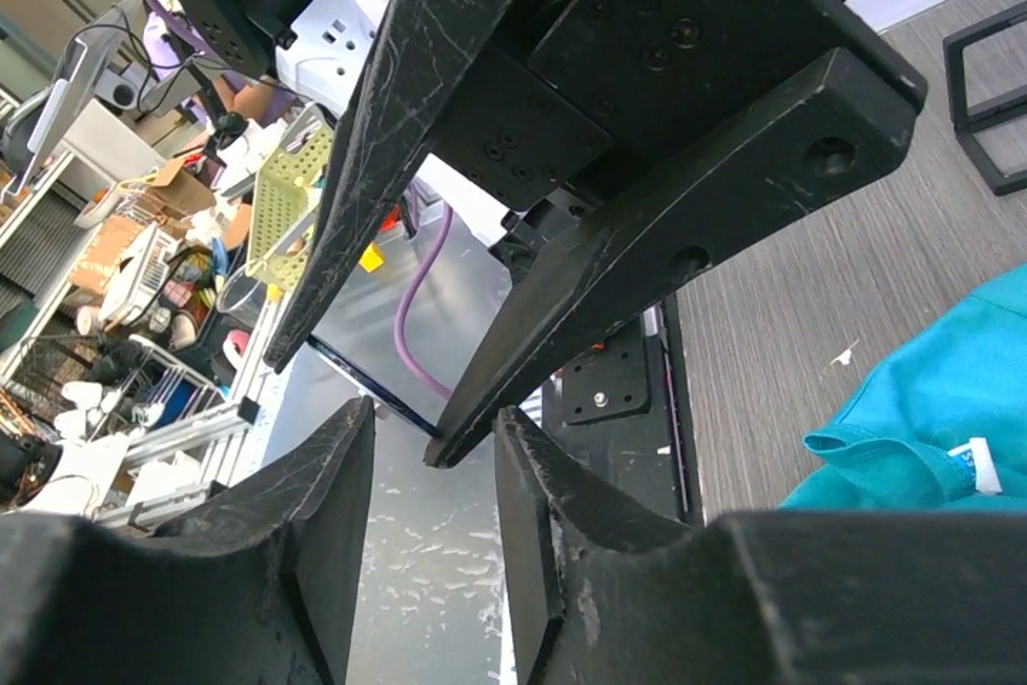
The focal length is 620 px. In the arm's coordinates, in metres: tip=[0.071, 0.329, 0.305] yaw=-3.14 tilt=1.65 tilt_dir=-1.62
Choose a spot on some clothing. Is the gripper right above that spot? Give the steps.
Clothing: at (954, 391)
Where the gripper would land: (449, 431)
Gap right in the image ~ 0.163 m
Gap up in the image ~ 0.131 m
Image right, in the arm's axes = (cos(yaw), sin(yaw)) = (cos(-3.14), sin(-3.14)) = (-1.000, -0.002)
Image up, in the arm's axes = (-sin(yaw), cos(yaw)) = (0.002, -1.000)
Move = gap right * image right + gap up * image up = 0.163 * (-1.000, -0.002) + 0.131 * (0.002, -1.000) = (-0.163, -0.131) m
Goal = tip + move = (0.071, 0.329) + (-0.163, -0.131) = (-0.092, 0.198) m
Length of the move = sqrt((-0.163)**2 + (-0.131)**2) = 0.209 m
Lined up (within 0.02 m)? 0.209 >= 0.02, so no
